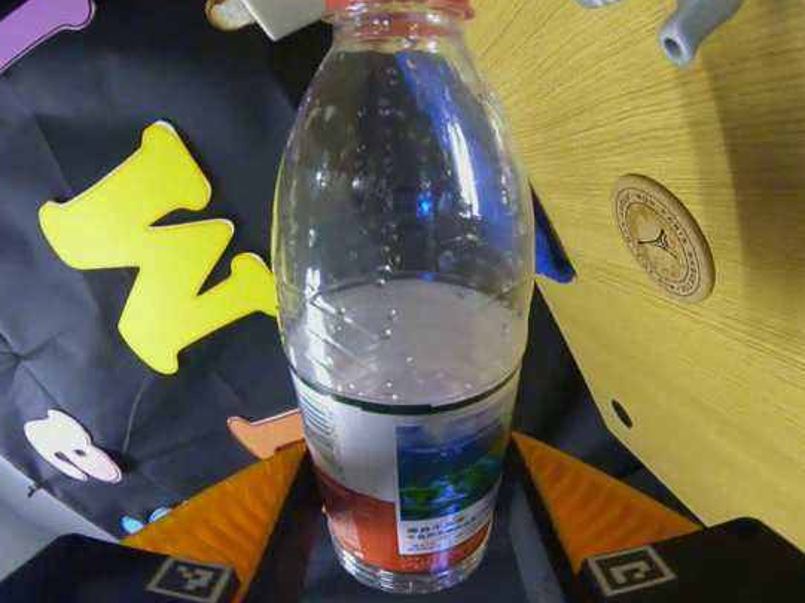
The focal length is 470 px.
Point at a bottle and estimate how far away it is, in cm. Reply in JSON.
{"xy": [399, 212], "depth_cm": 8.8}
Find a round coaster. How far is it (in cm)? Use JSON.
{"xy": [658, 227], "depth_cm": 29.4}
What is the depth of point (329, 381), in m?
0.10
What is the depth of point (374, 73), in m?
0.09
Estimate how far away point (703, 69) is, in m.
0.17
